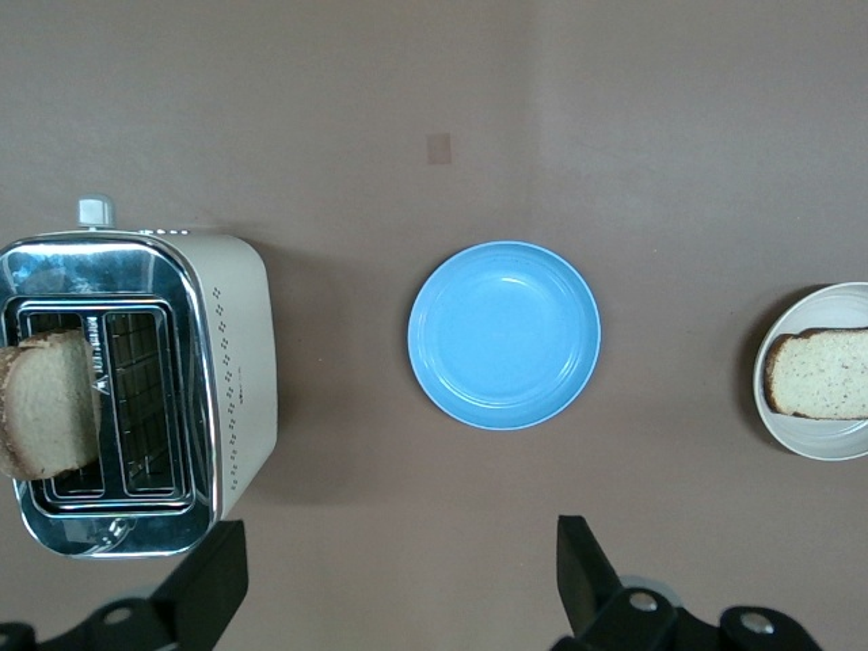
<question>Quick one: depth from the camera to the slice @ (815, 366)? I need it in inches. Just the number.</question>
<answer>21.9</answer>
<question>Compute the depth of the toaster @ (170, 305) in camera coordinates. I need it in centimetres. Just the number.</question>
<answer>36.5</answer>
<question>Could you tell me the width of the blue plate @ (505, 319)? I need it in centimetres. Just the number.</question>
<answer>19.7</answer>
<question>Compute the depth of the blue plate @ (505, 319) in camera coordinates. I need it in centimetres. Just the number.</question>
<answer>55.0</answer>
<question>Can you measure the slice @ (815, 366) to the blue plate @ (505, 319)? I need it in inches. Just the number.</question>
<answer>13.3</answer>
